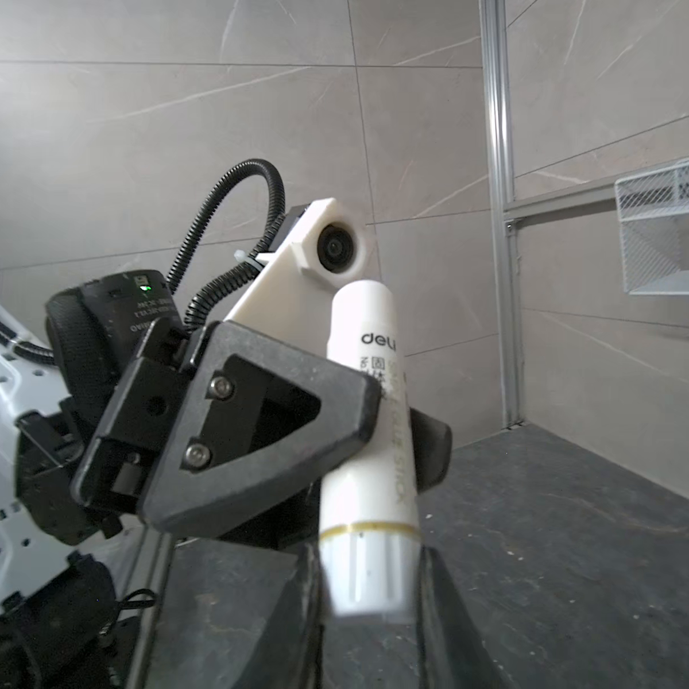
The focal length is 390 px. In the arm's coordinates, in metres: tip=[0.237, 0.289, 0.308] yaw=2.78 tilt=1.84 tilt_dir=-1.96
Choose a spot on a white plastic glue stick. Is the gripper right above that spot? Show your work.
White plastic glue stick: at (370, 537)
Going straight down, the gripper lands at: (369, 565)
Error right in the image ≈ 0.001 m
Error up in the image ≈ -0.006 m (as if seen from straight overhead; perspective puts the point's pixel above the landing spot)
Image right, in the arm's axes = (cos(yaw), sin(yaw)) = (cos(2.78), sin(2.78)) = (-0.935, 0.354)
Image up, in the arm's axes = (-sin(yaw), cos(yaw)) = (-0.354, -0.935)
Move = error right · image right + error up · image up = 0.001 · (-0.935, 0.354) + (-0.006) · (-0.354, -0.935) = (0.001, 0.006) m
Goal = tip + move = (0.237, 0.289) + (0.001, 0.006) = (0.238, 0.295) m
Length of the move = √(0.001² + 0.006²) = 0.006 m
Lined up (within 0.02 m)? 0.006 < 0.02, so yes
